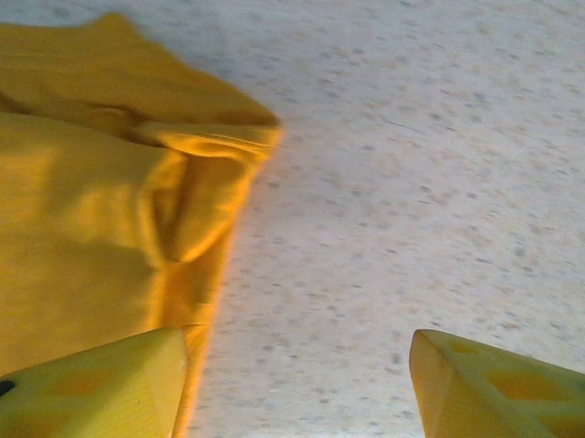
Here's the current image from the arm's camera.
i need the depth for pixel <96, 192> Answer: 13.3 cm
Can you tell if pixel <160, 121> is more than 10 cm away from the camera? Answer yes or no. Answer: Yes
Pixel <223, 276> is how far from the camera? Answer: 16.9 cm
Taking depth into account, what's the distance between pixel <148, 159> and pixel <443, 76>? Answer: 15.0 cm
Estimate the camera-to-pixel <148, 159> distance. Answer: 13.4 cm
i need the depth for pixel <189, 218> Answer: 15.2 cm
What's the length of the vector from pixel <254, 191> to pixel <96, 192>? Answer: 6.8 cm
